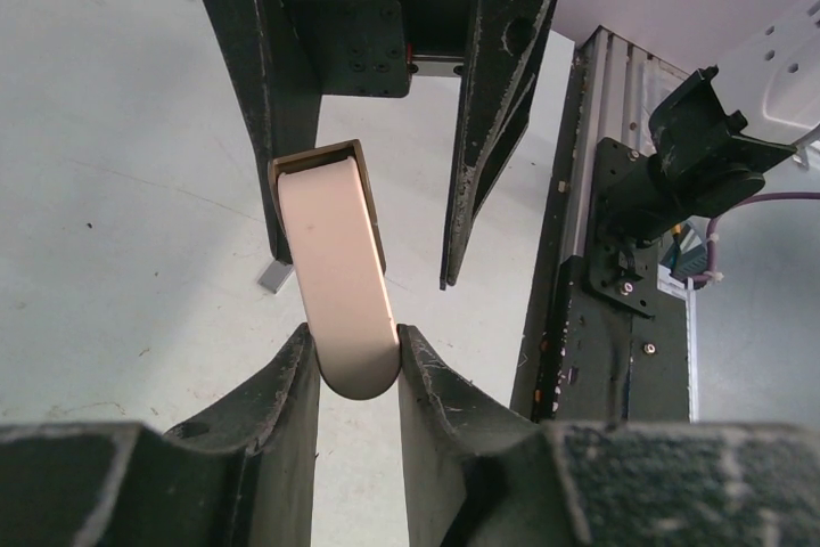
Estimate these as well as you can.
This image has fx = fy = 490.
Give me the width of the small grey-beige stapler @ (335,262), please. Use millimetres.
22 mm or so.
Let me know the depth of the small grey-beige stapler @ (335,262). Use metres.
It's roughly 0.125 m from the lens.
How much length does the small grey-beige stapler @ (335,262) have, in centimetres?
Somewhere around 7.1 cm.
